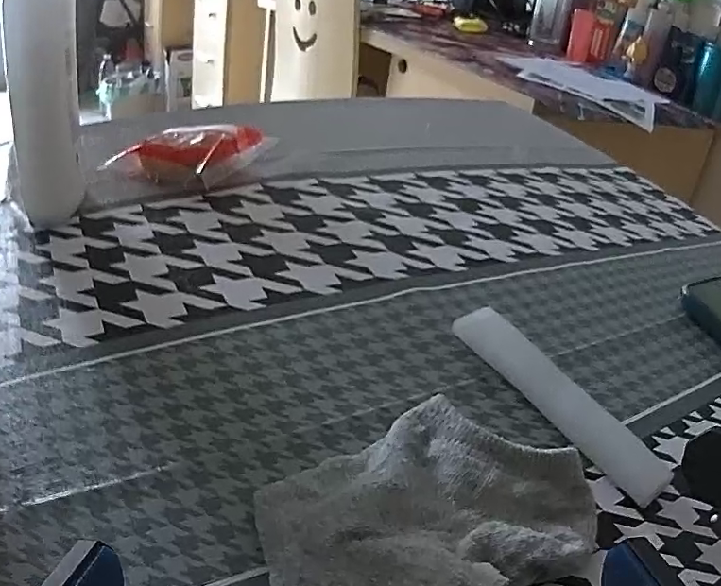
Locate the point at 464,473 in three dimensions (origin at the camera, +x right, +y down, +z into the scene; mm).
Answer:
(32, 54, 168)

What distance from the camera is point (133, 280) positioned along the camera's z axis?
249 millimetres

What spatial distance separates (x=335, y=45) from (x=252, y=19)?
751 millimetres

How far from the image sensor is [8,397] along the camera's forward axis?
181 millimetres

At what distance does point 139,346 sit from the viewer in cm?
21.3

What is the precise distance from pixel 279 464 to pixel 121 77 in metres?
2.51

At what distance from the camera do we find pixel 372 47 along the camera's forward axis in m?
1.01

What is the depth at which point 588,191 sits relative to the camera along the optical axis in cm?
42.0

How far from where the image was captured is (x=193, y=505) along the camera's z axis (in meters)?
0.16

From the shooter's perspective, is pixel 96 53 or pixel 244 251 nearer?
pixel 244 251

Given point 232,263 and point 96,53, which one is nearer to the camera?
point 232,263

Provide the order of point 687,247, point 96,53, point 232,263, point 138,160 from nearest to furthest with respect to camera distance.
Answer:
point 232,263 < point 138,160 < point 687,247 < point 96,53

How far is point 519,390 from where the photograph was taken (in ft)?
0.70

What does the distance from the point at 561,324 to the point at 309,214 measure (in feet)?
0.48

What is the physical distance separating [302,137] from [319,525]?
33.1 centimetres

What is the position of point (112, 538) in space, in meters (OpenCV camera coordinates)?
(-0.071, 0.068, 0.145)

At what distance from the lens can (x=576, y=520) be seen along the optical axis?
0.533 ft
